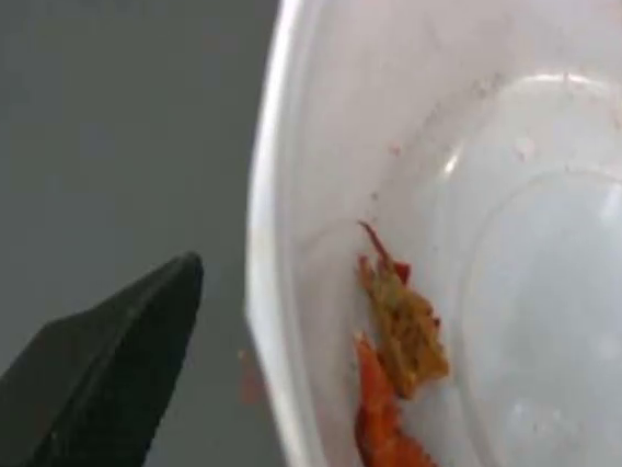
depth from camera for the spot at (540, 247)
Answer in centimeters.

19.3 centimeters

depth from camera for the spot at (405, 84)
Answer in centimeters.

18.8 centimeters

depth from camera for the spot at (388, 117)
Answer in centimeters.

19.0 centimeters

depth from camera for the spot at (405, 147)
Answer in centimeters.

20.4 centimeters

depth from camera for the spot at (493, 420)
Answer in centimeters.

17.2 centimeters

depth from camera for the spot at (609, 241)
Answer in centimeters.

19.4 centimeters

